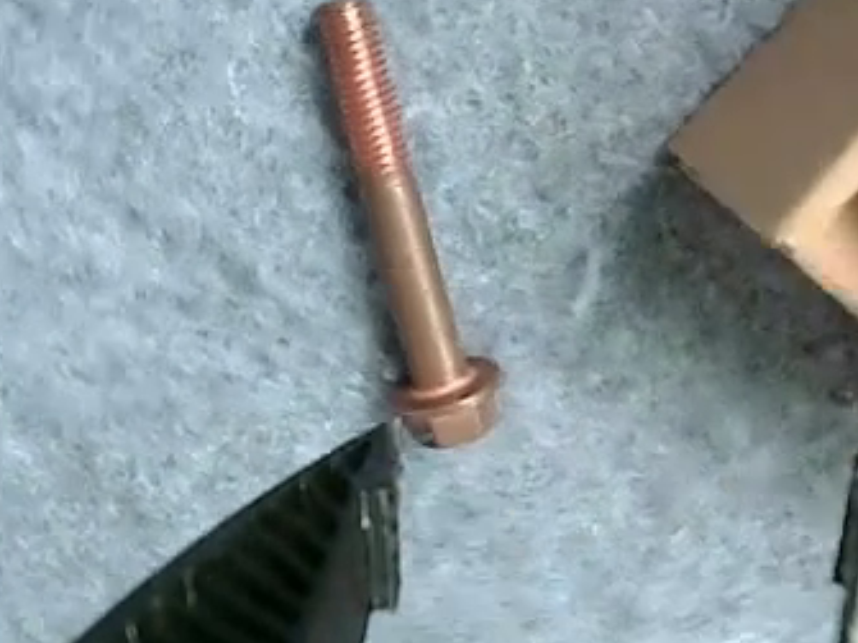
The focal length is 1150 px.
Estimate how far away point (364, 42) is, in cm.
18.1
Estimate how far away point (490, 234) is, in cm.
19.8
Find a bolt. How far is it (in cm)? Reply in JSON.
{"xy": [393, 226], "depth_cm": 18.9}
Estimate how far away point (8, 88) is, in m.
0.182
